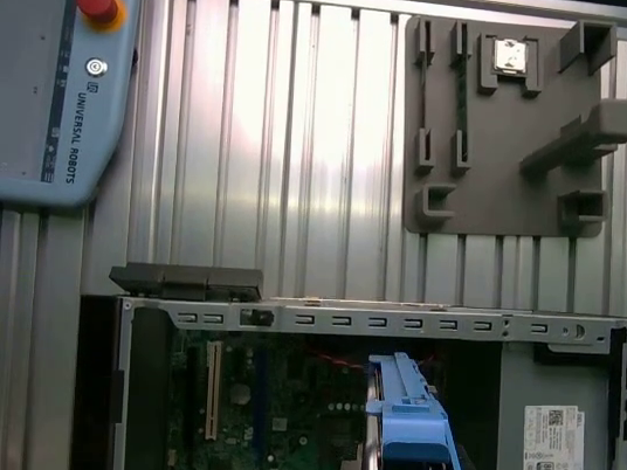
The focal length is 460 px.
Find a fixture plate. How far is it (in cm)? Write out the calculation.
Pixel: (502, 145)
Endpoints: (515, 235), (523, 26)
Apparent size = sqrt((523 - 515)^2 + (235 - 26)^2) = 209 px
Physical size: about 21.5 cm
Depth = focal length * physical size / apparent size = 460 * 21.5 / 209 = 47.3 cm
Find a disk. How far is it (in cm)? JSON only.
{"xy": [401, 434], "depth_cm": 12.1}
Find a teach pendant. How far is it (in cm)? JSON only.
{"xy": [59, 110], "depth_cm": 39.8}
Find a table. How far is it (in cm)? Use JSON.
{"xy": [291, 136], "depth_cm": 45.3}
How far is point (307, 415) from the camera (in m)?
0.432
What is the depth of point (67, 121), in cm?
39.7
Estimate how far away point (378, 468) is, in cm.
12.3
